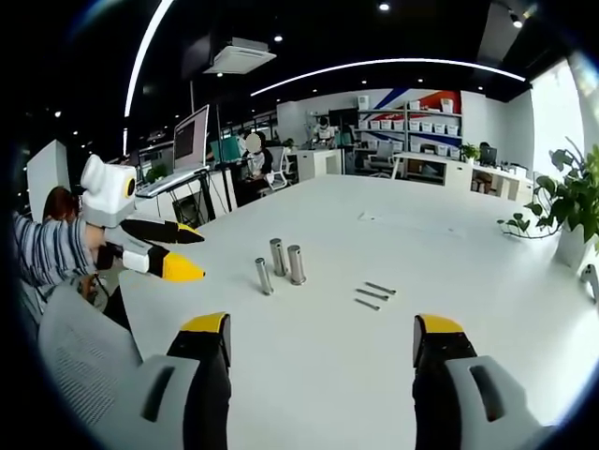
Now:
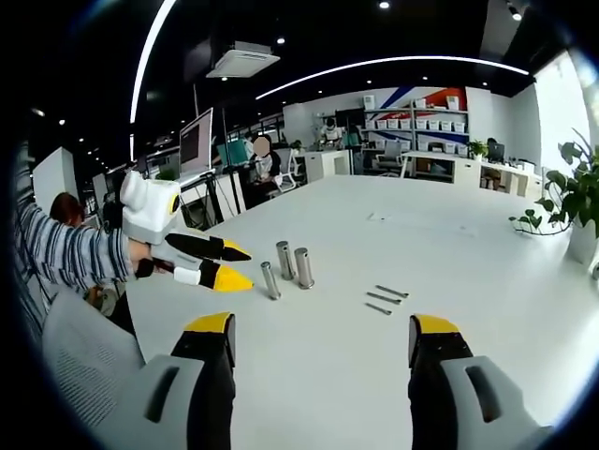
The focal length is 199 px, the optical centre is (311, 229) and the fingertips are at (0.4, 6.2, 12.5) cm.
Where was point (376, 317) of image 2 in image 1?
[366, 313]
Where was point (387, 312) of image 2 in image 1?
[376, 308]
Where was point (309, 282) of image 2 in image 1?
[301, 278]
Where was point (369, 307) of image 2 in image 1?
[358, 303]
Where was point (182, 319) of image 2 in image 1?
[176, 317]
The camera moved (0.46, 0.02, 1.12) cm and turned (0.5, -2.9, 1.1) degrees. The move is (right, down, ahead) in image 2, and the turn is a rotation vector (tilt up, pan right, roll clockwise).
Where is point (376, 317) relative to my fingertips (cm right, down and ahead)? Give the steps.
Match in image 1: (366, 313)
Lens distortion: too large to triangulate
Estimated depth ≈ 23.3 cm
Right of the camera ≈ 8.6 cm
Down from the camera ≈ 11.7 cm
Offset = (right, down, depth) − fingertips = (8.6, 11.7, 23.3) − (0.4, 6.2, 12.5) = (8.2, 5.5, 10.8) cm
Would closing now pinch that exact spot? no
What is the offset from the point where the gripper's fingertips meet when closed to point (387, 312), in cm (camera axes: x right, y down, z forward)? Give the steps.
Match in image 1: (376, 308)
Lens distortion: too large to triangulate
Estimated depth ≈ 23.7 cm
Right of the camera ≈ 10.3 cm
Down from the camera ≈ 11.2 cm
Offset = (right, down, depth) − fingertips = (10.3, 11.2, 23.7) − (0.4, 6.2, 12.5) = (9.9, 5.0, 11.2) cm
Would closing now pinch that exact spot? no
